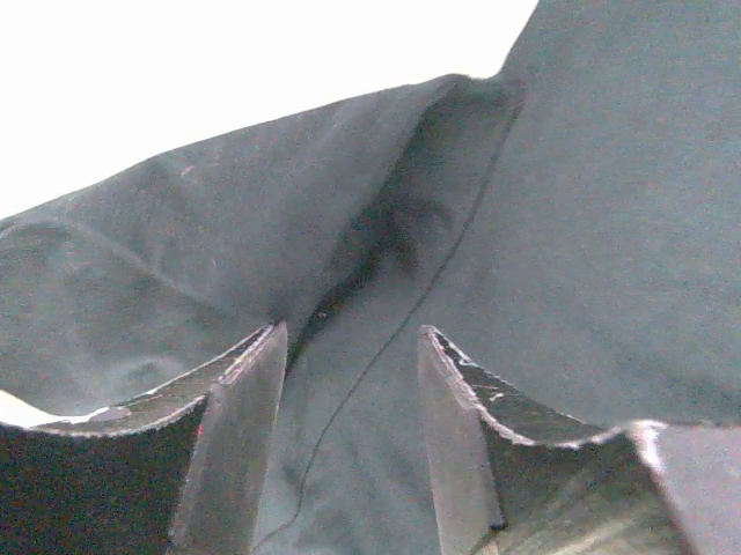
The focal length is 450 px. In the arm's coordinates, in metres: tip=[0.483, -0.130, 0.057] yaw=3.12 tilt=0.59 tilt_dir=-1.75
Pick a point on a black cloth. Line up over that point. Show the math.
Black cloth: pixel (541, 211)
Where the gripper would land: (345, 294)
Gap right in the picture ≈ 0.080 m
Gap up in the picture ≈ 0.035 m
Picture right, in the arm's axes = (cos(yaw), sin(yaw)) = (cos(3.12), sin(3.12)) = (-1.000, 0.022)
Picture up, in the arm's axes = (-sin(yaw), cos(yaw)) = (-0.022, -1.000)
Move = gap right × picture right + gap up × picture up = 0.080 × (-1.000, 0.022) + 0.035 × (-0.022, -1.000) = (-0.081, -0.033) m
Goal = tip + move = (0.483, -0.130) + (-0.081, -0.033) = (0.402, -0.163) m
Length of the move = √((-0.081)² + (-0.033)²) = 0.087 m
Already lined up (within 0.02 m)? 0.087 ≥ 0.02, so no
